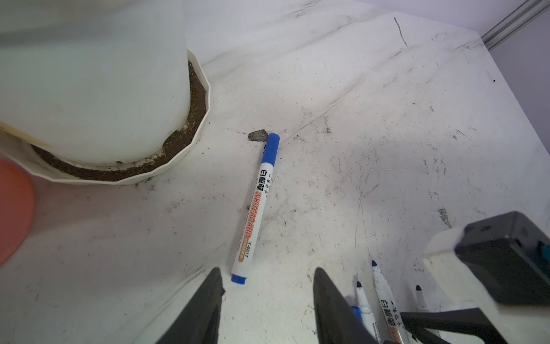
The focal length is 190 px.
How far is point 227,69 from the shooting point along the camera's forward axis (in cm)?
23.6

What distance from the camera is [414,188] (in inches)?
10.03

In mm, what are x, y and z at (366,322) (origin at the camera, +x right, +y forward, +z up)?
(86, 173, -128)

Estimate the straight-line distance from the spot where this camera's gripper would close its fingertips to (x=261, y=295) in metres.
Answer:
0.090

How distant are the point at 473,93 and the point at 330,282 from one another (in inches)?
19.73

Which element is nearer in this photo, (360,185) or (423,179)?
(360,185)

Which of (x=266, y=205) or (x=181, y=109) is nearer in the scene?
(x=181, y=109)

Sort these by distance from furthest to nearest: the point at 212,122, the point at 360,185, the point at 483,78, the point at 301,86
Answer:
1. the point at 483,78
2. the point at 301,86
3. the point at 360,185
4. the point at 212,122

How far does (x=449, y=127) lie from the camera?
1.040 feet

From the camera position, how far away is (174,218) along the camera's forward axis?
6.66 inches

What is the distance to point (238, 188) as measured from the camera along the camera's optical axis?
0.632ft

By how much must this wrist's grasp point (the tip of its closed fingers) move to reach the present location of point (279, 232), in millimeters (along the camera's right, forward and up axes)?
(9, 94, -7)

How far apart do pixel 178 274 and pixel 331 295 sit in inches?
5.21

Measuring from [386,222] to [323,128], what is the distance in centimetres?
12.9

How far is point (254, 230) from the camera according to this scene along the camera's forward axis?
0.171m

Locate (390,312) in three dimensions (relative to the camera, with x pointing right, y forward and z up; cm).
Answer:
(11.3, 18.2, -12.6)

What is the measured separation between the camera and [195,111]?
20.0 centimetres

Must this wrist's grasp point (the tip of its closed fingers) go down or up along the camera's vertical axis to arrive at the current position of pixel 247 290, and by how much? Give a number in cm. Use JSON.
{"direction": "down", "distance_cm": 4.7}

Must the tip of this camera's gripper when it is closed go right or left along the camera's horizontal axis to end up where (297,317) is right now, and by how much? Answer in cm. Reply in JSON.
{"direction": "right", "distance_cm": 2.3}

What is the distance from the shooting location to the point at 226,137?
20.6 centimetres

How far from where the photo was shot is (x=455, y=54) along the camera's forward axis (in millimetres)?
401

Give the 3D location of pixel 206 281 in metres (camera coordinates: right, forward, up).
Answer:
(-0.028, 0.083, -0.045)

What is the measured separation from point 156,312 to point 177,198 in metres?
0.082

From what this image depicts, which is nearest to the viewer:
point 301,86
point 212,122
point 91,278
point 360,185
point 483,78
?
point 91,278

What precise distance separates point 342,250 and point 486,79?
1.636ft

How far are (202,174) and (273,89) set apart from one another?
5.20 inches

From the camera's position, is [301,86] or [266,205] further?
[301,86]
